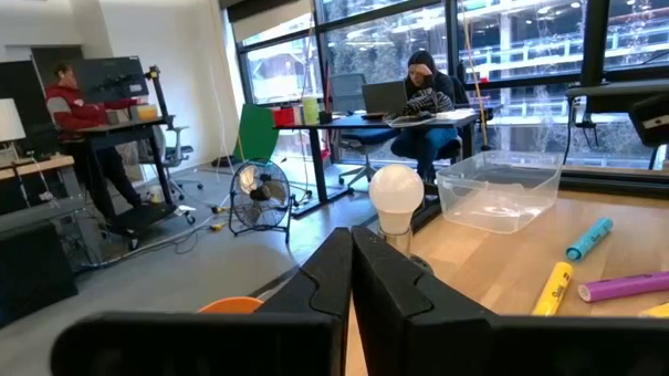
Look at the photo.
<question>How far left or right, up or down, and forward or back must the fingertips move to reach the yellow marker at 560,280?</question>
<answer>Right by 25.4 cm, down by 18.1 cm and forward by 23.3 cm.</answer>
